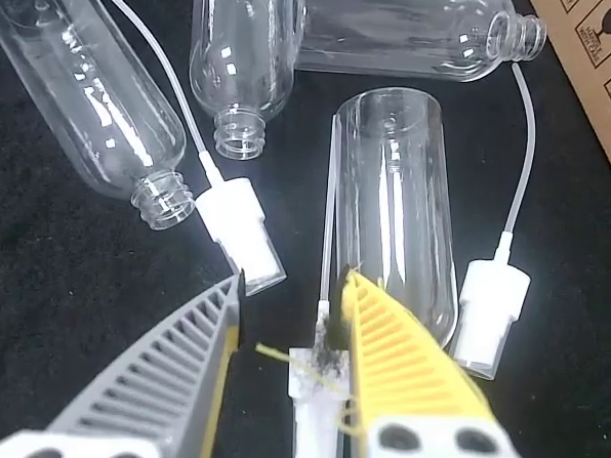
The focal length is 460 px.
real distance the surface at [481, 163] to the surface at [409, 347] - 16.2 centimetres
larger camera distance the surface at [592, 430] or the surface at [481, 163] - the surface at [481, 163]
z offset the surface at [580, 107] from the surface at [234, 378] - 6.4 centimetres
